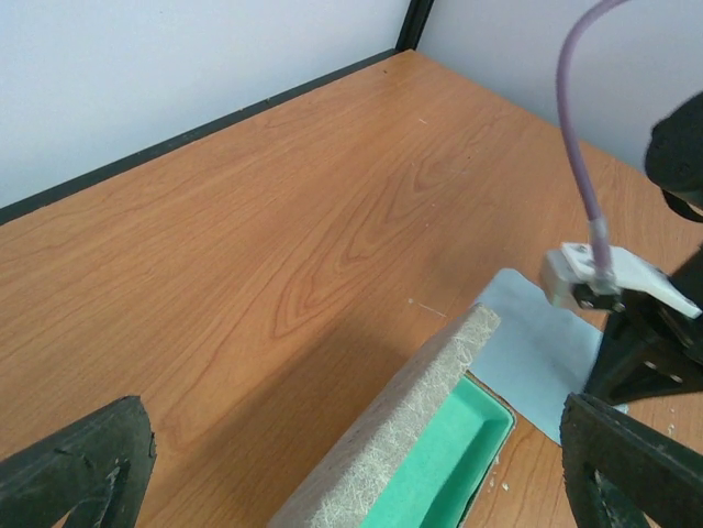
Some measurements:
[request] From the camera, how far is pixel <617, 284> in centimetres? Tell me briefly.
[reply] Pixel <617, 284> sits about 25.4 centimeters away.
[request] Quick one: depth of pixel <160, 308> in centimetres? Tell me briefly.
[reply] Estimated at 28.9 centimeters.
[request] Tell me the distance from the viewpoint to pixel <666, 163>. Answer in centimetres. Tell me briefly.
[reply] I'd say 22.7 centimeters.
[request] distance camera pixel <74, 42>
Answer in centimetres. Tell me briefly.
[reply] About 30.6 centimeters from the camera.
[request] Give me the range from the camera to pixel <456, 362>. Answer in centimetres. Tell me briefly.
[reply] I'd estimate 22.1 centimeters.
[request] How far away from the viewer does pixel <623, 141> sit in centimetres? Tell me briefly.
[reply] Roughly 67.4 centimeters.
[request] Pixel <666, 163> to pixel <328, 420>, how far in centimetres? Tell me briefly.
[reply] Around 24.0 centimeters.
